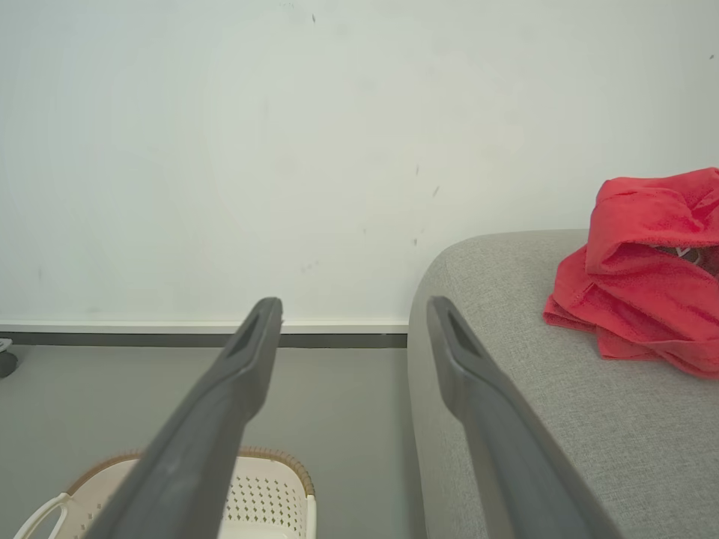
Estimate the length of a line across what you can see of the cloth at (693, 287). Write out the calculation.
Physical size ≈ 14.4 cm
Opposite edges: (678, 367), (717, 169)
Size in pixels = √((717 - 678)² + (367 - 169)²) = 202 px
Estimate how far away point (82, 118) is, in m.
0.561
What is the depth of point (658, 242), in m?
0.227
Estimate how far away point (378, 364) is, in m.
0.749
